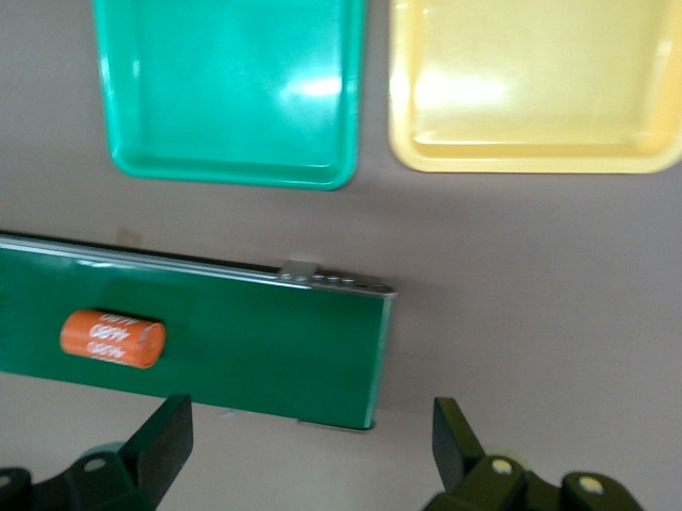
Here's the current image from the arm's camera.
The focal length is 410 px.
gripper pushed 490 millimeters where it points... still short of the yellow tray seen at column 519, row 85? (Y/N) N
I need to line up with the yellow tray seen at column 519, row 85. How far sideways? right by 178 millimeters
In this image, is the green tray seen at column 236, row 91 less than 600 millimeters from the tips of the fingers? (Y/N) Y
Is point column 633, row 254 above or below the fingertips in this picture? above
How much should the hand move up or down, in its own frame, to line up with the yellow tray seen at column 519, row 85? up by 194 millimeters
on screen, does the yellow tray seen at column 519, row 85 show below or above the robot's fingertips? above
